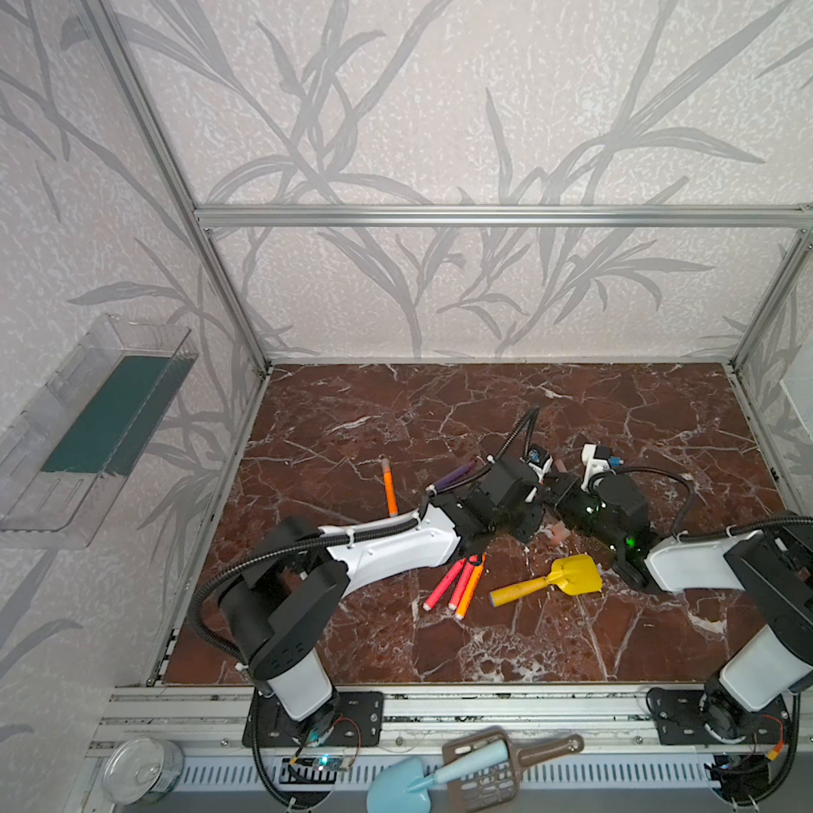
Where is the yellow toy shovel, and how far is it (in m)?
(576, 574), 0.890 m
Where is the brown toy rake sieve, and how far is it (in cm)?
(459, 745), 72.9 cm
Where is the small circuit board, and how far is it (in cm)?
(331, 762), 71.7 cm
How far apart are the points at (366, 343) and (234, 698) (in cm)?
77.3
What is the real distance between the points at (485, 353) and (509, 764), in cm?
85.0
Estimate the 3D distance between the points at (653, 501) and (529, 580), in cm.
31.1
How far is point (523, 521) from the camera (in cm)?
78.3
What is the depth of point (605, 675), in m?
0.79
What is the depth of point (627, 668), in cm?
80.4
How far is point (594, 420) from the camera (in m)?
1.13
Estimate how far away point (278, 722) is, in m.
0.74
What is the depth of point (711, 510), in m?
0.99
